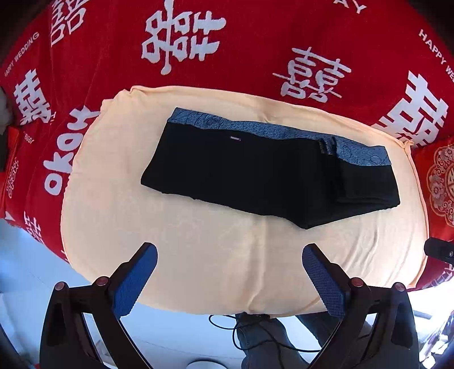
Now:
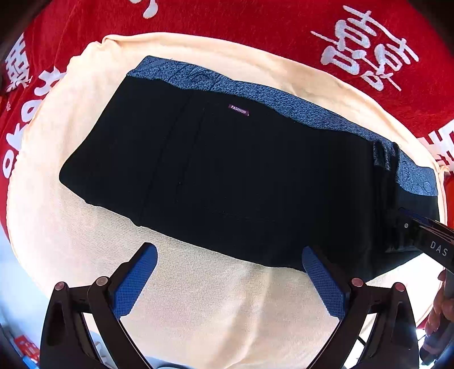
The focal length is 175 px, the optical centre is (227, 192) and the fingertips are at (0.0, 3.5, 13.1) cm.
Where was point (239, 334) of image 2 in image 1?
[255, 265]
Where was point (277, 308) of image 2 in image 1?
[274, 244]
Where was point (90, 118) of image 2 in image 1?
[146, 147]
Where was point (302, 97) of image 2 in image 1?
[270, 122]
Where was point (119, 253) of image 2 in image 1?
[179, 220]
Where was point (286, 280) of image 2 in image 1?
[276, 224]
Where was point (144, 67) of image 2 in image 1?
[177, 116]
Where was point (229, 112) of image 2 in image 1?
[230, 140]
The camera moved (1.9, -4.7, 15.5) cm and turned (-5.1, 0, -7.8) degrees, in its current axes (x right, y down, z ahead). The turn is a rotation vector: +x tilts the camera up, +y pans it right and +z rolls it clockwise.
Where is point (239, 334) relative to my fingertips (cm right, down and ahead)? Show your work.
In image 1: (255, 265)
Lens distortion: too large to triangulate
Estimated depth ≈ 14.1 cm
Right of the camera ≈ 1.3 cm
Down from the camera ≈ 15.1 cm
Offset = (right, down, depth) - fingertips = (1.3, 15.1, 14.1) - (0.0, 3.5, 13.1) = (1.3, 11.6, 1.0) cm
If I closed now, would that point be between the fingertips? no
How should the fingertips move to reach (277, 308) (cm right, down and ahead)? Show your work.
In image 1: (274, 244)
Lens distortion: too large to triangulate
Estimated depth ≈ 14.8 cm
Right of the camera ≈ 5.2 cm
Down from the camera ≈ 12.1 cm
Offset = (right, down, depth) - fingertips = (5.2, 12.1, 14.8) - (0.0, 3.5, 13.1) = (5.2, 8.6, 1.7) cm
If I closed now, would that point be between the fingertips? no
